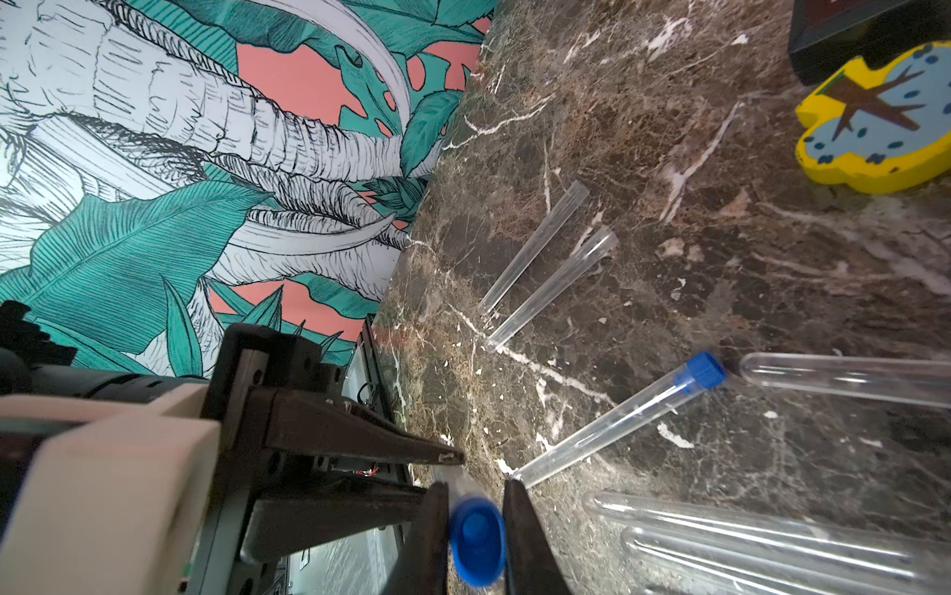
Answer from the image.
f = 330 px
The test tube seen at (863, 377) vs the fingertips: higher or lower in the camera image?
In the camera image, the test tube seen at (863, 377) appears higher than the fingertips.
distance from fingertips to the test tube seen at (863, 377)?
15.5 cm from the fingertips.
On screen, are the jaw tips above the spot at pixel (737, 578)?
Yes.
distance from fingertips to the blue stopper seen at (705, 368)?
13.2 cm from the fingertips.
